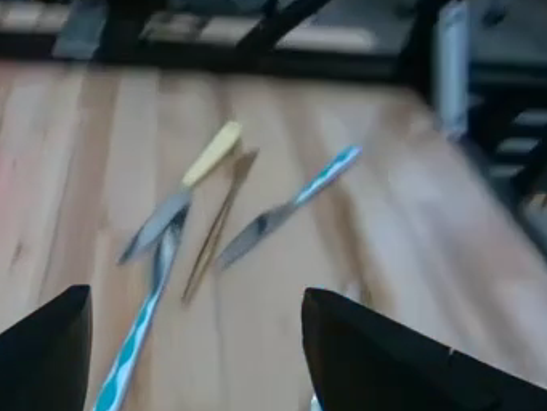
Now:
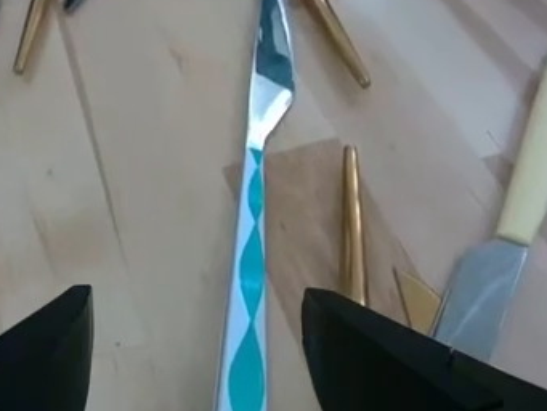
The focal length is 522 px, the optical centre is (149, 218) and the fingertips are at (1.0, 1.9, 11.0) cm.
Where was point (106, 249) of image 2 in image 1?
out of view
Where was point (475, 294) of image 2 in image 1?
out of view
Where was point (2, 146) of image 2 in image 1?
[167, 348]
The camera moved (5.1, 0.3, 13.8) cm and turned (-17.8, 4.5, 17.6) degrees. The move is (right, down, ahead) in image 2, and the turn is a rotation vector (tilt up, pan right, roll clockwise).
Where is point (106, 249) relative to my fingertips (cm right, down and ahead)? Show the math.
Match in image 1: out of view, so can't triangulate
Depth by eye ≈ 17.5 cm
Right of the camera = (x − centre x) × depth ÷ focal length = (106 − 149) × 17.5 ÷ 522 = -1.4 cm
Down from the camera = (y − centre y) × depth ÷ focal length = (249 − 218) × 17.5 ÷ 522 = 1.0 cm
Offset = (right, down, depth) − fingertips = (-1.4, 1.0, 17.5) − (1.0, 1.9, 11.0) = (-2.4, -0.9, 6.5) cm
Between the fingers? no
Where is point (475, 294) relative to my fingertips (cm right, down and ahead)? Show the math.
Match in image 1: out of view, so can't triangulate
Depth by eye ≈ 15.6 cm
Right of the camera ≈ 9.9 cm
Down from the camera ≈ 2.3 cm
Offset = (right, down, depth) − fingertips = (9.9, 2.3, 15.6) − (1.0, 1.9, 11.0) = (8.9, 0.4, 4.6) cm
Between the fingers? no
